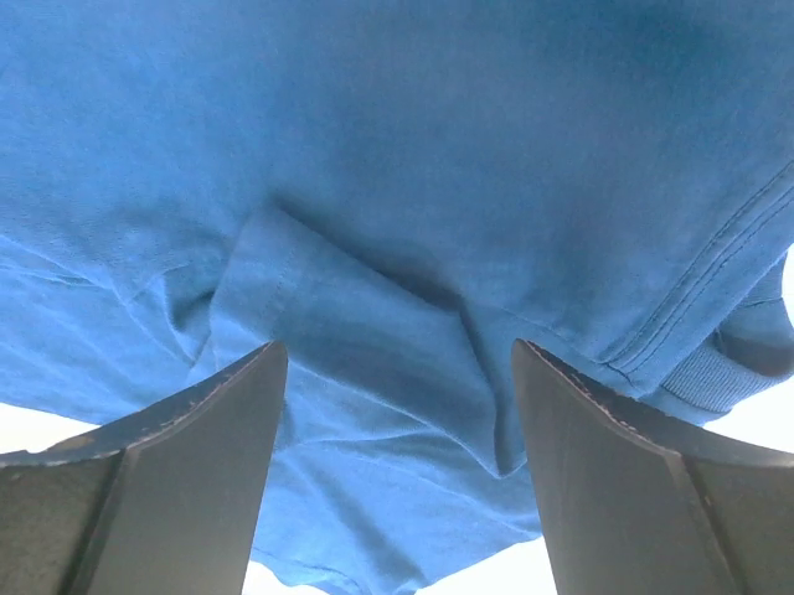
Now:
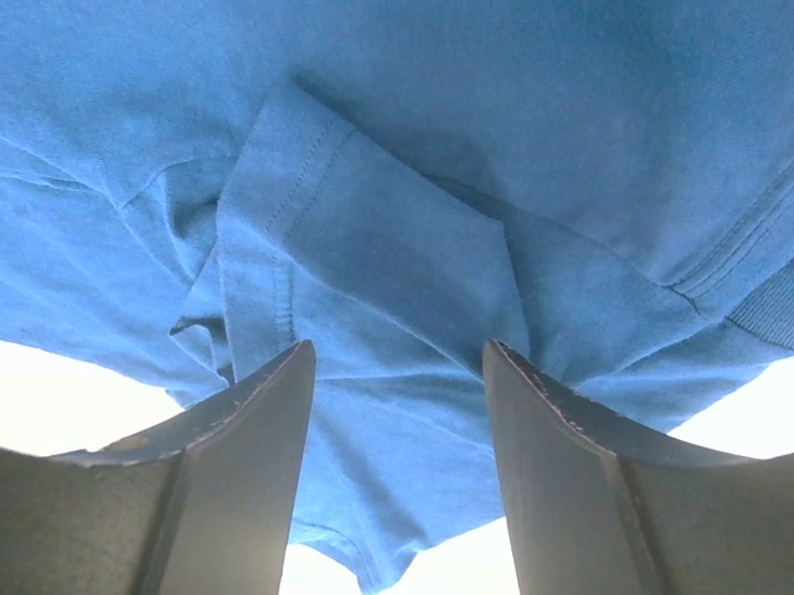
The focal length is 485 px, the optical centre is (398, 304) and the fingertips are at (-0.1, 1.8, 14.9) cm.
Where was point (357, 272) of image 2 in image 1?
[334, 357]
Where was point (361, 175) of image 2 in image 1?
[333, 279]
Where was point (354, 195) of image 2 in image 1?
[327, 295]
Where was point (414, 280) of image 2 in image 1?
[385, 363]
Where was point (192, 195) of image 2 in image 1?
[189, 292]
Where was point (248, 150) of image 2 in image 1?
[234, 261]
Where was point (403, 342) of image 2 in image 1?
[382, 411]
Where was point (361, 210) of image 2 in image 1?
[335, 307]
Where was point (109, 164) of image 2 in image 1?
[115, 268]
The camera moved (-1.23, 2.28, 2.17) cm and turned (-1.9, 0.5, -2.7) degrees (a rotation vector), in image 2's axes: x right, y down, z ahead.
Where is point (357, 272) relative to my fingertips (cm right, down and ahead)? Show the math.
Match in image 1: (334, 357)
Lens distortion: small
With the camera's turn undone = (334, 357) rotated by (1.9, -0.5, 2.7) degrees = (328, 338)
Shift in y = 338 − 272 = 66 px
Pixels from centre = 338 − 304 = 34 px
Depth = (focal length × move down − pixels from centre × move ahead) ÷ shift = (485 × 2.28 − 34 × 2.17) ÷ 66 = (1105.8 − 73.78) ÷ 66 = 1032.02 ÷ 66 = 15.6 cm
Right of the camera = (x − centre x) × depth ÷ focal length = (357 − 398) × 15.6 ÷ 485 = -1.3 cm
Down from the camera = (y − centre y) × depth ÷ focal length = (272 − 304) × 15.6 ÷ 485 = -1.0 cm
From the fingertips = (right, down, depth) − fingertips = (-1.3, -1.0, 15.6) − (-0.1, 1.8, 14.9) = (-1.2, -2.8, 0.7) cm
Is that point where the fingertips would close? no
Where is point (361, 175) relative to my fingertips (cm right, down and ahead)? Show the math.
Match in image 1: (333, 279)
Lens distortion: small
With the camera's turn undone = (333, 279) rotated by (1.9, -0.5, 2.7) degrees = (330, 260)
Shift in y = 260 − 175 = 85 px
Pixels from centre = 260 − 304 = -44 px
Depth = (focal length × move down − pixels from centre × move ahead) ÷ shift = (485 × 2.28 − (-44) × 2.17) ÷ 85 = (1105.8 − (-95.48)) ÷ 85 = 1201.28 ÷ 85 = 14.1 cm
Right of the camera = (x − centre x) × depth ÷ focal length = (361 − 398) × 14.1 ÷ 485 = -1.1 cm
Down from the camera = (y − centre y) × depth ÷ focal length = (175 − 304) × 14.1 ÷ 485 = -3.8 cm
From the fingertips = (right, down, depth) − fingertips = (-1.1, -3.8, 14.1) − (-0.1, 1.8, 14.9) = (-1.0, -5.6, -0.8) cm
Is that point where the fingertips would close? no
